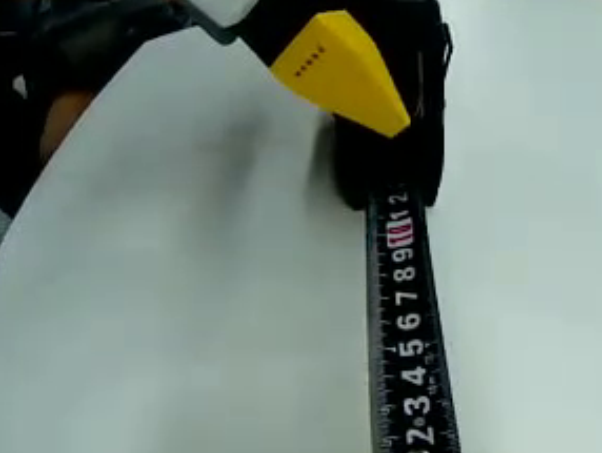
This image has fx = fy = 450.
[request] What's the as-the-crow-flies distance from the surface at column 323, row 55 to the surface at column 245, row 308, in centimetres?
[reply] 10.0 cm.
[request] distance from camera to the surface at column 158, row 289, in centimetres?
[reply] 19.7 cm.
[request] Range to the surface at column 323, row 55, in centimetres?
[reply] 13.5 cm.
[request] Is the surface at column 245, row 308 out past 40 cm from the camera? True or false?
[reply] False.
